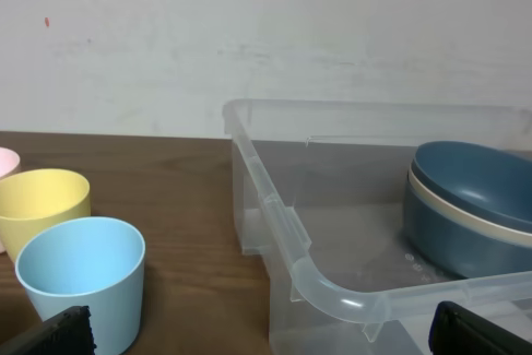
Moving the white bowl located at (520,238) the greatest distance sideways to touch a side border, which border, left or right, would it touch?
left
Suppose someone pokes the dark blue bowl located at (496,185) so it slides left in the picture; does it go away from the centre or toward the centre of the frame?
toward the centre
